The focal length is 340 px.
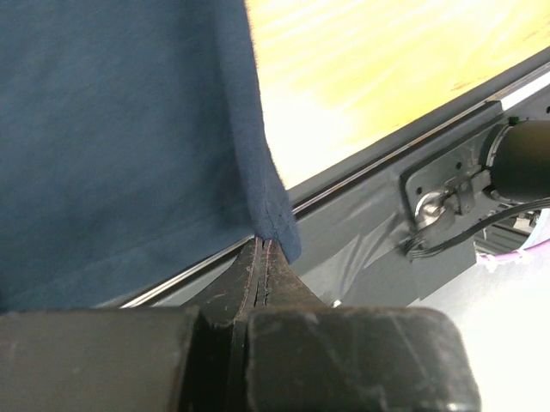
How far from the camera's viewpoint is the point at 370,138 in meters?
0.23

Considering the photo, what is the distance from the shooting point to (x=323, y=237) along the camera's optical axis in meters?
0.24

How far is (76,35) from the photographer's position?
15.4 cm

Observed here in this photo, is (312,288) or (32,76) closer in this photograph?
(32,76)

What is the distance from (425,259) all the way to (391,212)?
0.06 metres

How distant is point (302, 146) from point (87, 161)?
0.396 ft

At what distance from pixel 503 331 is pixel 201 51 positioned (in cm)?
38.4

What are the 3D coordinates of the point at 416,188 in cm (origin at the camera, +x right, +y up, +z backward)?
(10.4, 1.7, -25.0)

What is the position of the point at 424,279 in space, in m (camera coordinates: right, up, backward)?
(0.124, -0.058, -0.282)

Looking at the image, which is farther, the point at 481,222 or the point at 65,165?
the point at 481,222

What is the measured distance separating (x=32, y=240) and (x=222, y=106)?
119 millimetres

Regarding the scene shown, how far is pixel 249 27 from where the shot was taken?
0.18 m

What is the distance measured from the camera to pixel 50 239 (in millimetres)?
169

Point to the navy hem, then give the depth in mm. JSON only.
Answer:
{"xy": [268, 206], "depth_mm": 184}

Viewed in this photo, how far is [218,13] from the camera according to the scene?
0.17 m

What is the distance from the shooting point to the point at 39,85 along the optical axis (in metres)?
0.15

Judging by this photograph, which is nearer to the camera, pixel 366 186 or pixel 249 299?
pixel 249 299

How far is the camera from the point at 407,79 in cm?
22.9
